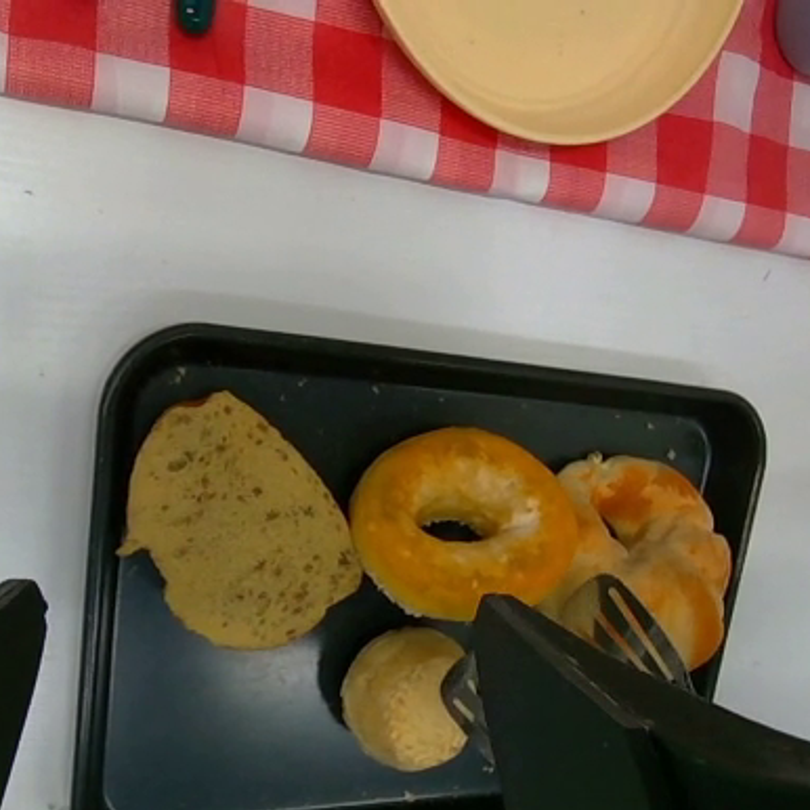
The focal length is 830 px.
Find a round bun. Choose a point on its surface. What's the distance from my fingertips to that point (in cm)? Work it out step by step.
Where the fingertips would meet: pixel (253, 603), depth: about 14.9 cm
Round bun: pixel (458, 473), depth: about 34.7 cm
Forward = object depth - fingertip depth = 34.7 - 14.9 = 19.8 cm
Right of the fingertips: about 7.8 cm
Down from the fingertips: about -3.3 cm
Total distance = sqrt(forward^2 + right^2 + down^2) = sqrt(19.8^2 + 7.8^2 + (-3.3)^2) = 21.5 cm
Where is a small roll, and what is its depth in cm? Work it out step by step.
Pixel: (397, 718)
Opposite edges: (400, 630), (407, 771)
Size in the image = sqrt((407 - 400)^2 + (771 - 630)^2) = 141 px
Real size: about 6.3 cm
Distance = focal length * real size / size in the image = 830 * 6.3 / 141 = 37.1 cm
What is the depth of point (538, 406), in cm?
39.6
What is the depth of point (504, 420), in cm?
39.1
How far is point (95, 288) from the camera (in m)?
0.314
